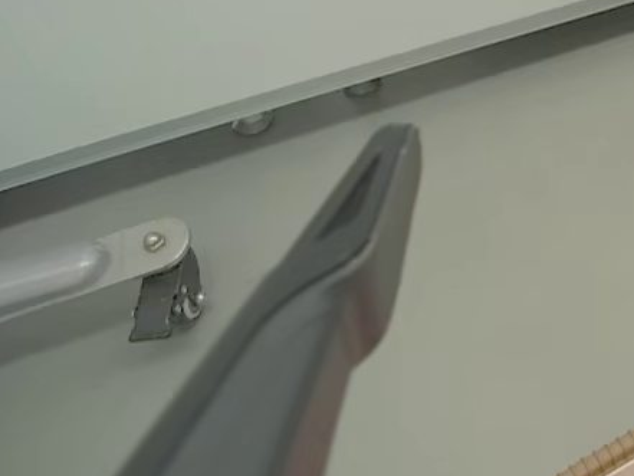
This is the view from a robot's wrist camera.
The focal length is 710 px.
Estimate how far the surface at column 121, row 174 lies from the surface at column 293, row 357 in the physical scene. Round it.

About 0.69 metres

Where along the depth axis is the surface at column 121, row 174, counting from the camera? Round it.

About 0.74 metres

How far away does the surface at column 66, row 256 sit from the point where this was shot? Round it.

About 0.57 metres

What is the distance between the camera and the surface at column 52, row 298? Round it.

About 0.57 metres

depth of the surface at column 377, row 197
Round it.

About 0.09 metres

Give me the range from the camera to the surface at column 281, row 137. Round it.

About 0.72 metres

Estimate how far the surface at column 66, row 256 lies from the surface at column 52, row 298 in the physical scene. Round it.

About 0.03 metres

